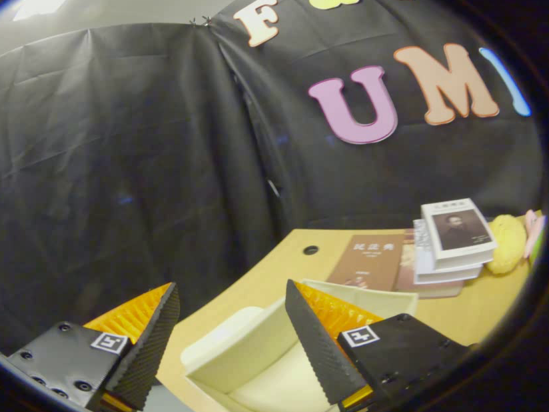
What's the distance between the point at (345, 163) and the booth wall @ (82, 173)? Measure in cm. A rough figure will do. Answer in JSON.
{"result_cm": 96}
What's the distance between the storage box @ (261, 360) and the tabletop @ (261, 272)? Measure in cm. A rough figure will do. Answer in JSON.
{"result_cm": 44}
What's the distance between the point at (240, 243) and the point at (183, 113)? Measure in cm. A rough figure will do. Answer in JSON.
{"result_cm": 67}
